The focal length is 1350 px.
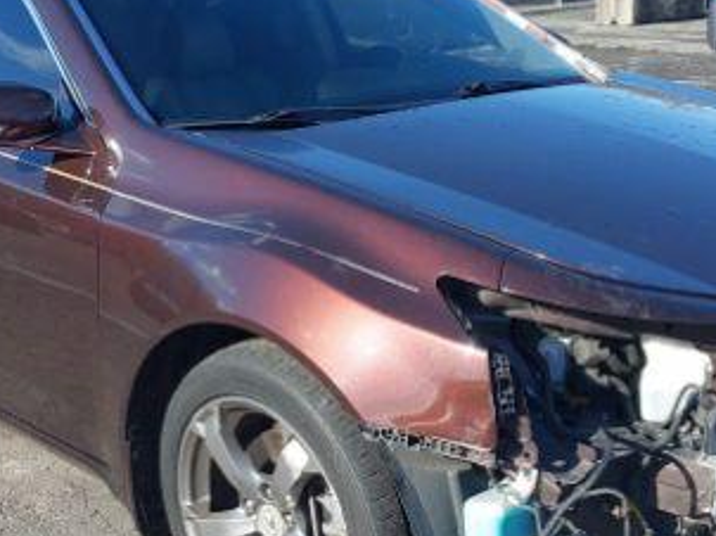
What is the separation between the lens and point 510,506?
2610mm

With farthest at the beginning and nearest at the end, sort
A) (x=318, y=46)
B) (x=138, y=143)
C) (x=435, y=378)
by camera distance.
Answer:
(x=318, y=46), (x=138, y=143), (x=435, y=378)

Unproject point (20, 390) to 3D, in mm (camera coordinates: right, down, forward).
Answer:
(-954, 346, 3831)

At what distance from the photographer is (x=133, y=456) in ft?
11.3

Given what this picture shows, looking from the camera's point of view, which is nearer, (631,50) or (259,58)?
(259,58)

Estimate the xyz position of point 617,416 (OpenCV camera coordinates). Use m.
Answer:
(0.54, 0.31, 2.79)

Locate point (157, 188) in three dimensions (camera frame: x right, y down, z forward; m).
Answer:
(-0.48, -0.19, 3.27)

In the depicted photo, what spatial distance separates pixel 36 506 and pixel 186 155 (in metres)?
1.47

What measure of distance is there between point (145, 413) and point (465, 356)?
1.09 metres

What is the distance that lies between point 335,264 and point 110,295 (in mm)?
749

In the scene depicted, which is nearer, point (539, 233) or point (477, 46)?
point (539, 233)

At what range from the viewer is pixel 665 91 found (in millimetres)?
4361

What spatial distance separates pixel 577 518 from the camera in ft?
8.62

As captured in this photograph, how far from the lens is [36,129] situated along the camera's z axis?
349 centimetres

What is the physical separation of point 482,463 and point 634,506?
32 cm

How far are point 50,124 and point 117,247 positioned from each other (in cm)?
42

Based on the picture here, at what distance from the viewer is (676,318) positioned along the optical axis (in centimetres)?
267

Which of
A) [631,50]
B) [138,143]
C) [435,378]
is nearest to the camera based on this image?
[435,378]

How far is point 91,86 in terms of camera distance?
353cm

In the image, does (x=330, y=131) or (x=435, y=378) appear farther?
(x=330, y=131)

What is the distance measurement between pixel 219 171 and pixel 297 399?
0.63 m

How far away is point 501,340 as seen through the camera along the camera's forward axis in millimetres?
2720

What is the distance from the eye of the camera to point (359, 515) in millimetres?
2816
